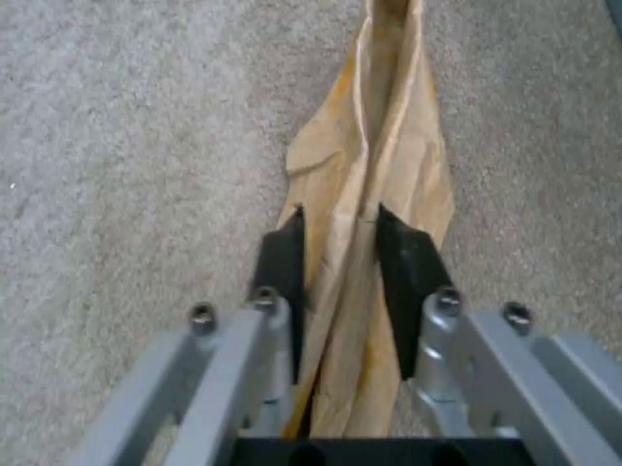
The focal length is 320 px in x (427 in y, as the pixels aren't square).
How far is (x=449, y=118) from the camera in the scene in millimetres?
189

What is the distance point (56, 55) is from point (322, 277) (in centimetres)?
16.8

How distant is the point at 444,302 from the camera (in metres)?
0.081

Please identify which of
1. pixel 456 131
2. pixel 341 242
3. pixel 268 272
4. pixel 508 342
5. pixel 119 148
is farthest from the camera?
pixel 456 131

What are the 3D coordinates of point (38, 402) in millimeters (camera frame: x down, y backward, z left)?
(53, -130, 113)

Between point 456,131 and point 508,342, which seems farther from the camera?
point 456,131

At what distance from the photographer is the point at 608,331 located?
171 millimetres

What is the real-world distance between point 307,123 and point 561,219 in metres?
0.155

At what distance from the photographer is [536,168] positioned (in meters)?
0.189

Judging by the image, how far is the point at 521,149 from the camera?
19.1 centimetres

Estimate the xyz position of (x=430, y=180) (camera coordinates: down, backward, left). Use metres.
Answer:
(-0.019, -0.149, -0.057)

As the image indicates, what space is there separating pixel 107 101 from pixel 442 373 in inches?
7.11

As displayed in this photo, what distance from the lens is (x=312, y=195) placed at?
0.480ft

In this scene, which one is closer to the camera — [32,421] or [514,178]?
[32,421]

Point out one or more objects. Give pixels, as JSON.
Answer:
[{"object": "crumpled brown paper bag", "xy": [369, 162]}]

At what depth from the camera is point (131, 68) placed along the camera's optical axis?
0.169 metres

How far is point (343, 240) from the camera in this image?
0.119 metres

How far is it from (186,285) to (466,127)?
6.76 inches
